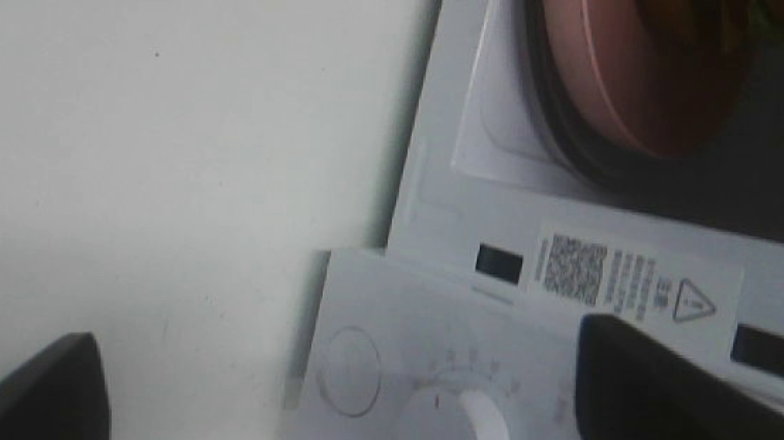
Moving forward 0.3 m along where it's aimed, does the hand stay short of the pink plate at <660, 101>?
nope

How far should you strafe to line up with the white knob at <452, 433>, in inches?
1.7 to the right

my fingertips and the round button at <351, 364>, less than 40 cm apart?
yep

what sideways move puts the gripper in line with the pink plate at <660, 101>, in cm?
17.3 to the right

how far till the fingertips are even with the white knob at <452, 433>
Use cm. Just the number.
9.2

